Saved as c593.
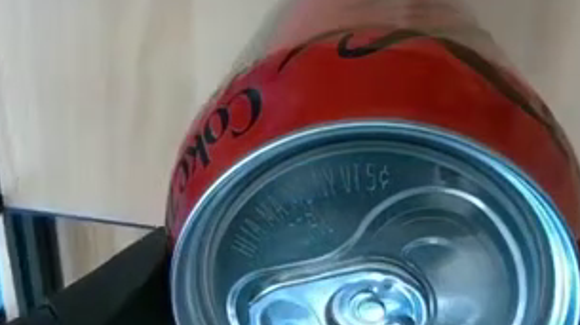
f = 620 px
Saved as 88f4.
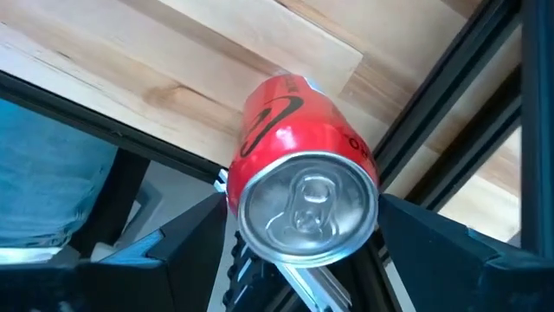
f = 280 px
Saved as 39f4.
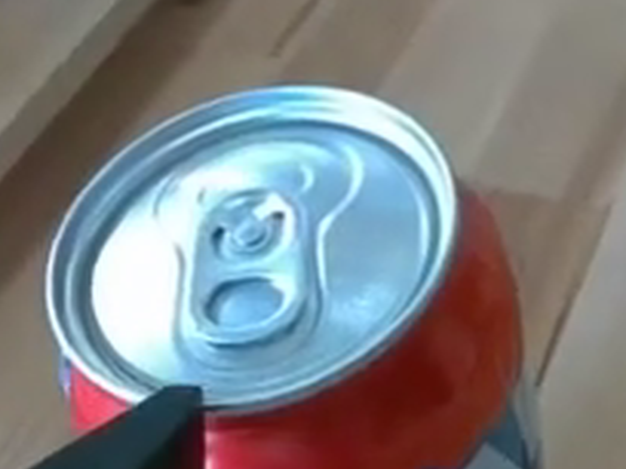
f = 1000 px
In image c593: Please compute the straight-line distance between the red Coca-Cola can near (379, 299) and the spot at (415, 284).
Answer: 0.5 cm.
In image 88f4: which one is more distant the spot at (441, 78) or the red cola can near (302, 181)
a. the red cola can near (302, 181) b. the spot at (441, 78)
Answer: b
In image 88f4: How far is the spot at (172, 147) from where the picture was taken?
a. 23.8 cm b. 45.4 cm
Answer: a
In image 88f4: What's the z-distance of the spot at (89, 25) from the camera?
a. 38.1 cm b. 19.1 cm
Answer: b
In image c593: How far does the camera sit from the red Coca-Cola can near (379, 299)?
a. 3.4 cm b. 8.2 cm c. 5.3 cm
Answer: b
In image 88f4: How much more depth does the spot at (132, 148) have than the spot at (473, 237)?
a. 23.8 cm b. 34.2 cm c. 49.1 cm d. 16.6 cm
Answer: d
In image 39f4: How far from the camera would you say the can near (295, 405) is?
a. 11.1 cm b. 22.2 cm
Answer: a
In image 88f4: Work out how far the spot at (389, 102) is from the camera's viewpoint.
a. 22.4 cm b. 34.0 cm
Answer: a
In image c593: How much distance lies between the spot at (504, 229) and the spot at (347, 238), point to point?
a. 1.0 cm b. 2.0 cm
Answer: b
